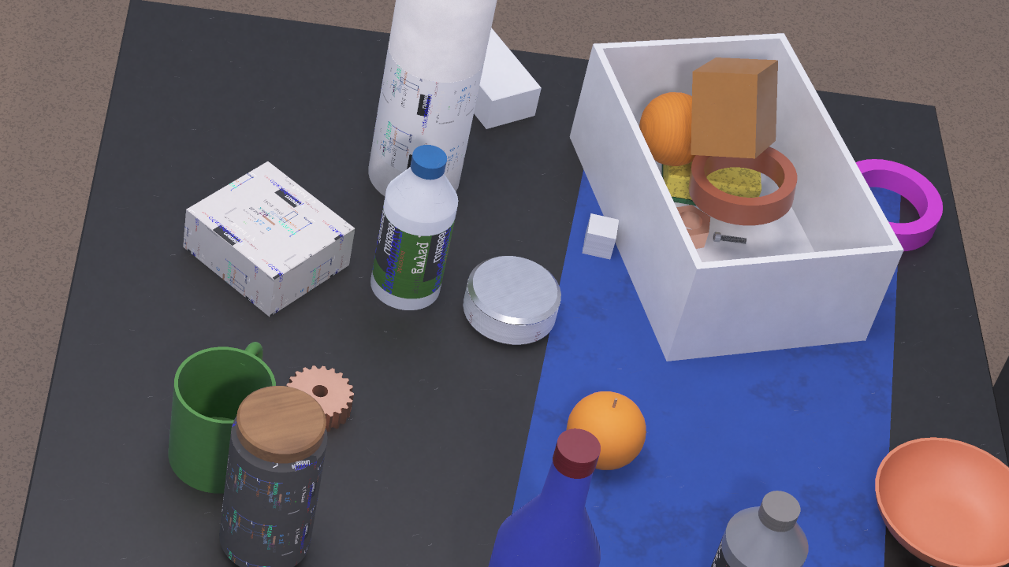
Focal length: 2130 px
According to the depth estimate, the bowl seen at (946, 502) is 1.85 metres from the camera.
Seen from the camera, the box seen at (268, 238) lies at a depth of 1.88 metres.
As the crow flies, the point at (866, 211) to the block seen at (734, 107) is 0.15 metres.
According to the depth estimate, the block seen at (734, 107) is 1.93 metres from the camera.
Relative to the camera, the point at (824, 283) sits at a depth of 1.90 metres.
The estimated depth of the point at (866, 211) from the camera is 1.94 metres.
